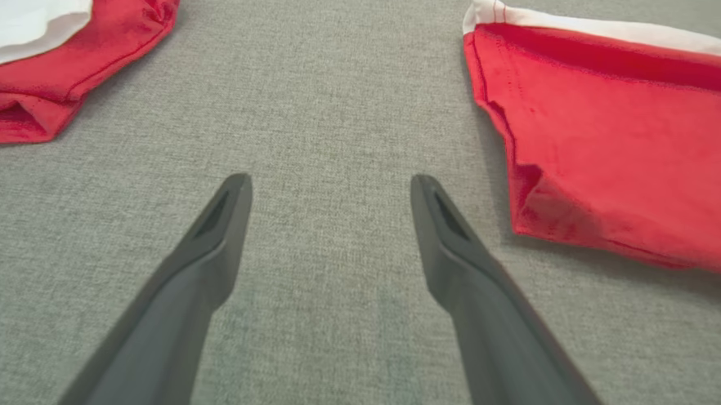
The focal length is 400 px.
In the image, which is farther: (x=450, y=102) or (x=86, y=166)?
(x=450, y=102)

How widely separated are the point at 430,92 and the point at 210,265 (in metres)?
0.156

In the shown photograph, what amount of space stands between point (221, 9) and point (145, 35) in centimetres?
6.1

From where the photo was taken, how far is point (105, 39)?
174mm

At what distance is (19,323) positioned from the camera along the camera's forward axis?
122 mm

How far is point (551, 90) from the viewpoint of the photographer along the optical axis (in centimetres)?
19.8

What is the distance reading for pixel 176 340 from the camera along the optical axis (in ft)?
0.219

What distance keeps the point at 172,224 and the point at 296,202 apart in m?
0.048

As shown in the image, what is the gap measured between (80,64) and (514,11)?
0.219m

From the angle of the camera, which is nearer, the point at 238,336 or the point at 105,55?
the point at 238,336

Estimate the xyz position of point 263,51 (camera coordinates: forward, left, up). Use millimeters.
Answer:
(210, 54, 84)

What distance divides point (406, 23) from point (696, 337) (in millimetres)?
202

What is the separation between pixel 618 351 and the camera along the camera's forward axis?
0.463 feet

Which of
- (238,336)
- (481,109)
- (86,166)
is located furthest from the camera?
(481,109)

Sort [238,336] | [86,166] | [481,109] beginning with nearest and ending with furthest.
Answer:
1. [238,336]
2. [86,166]
3. [481,109]

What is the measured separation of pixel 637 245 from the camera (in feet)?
0.476

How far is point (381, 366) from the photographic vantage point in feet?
0.429

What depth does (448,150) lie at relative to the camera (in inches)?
7.07

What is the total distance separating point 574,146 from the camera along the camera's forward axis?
17.9 centimetres

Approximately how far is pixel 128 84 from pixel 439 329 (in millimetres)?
182

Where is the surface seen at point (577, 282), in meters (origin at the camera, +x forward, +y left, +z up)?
(0.152, -0.077, -0.028)

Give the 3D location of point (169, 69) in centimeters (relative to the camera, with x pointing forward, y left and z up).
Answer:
(19.5, 10.0, 7.0)
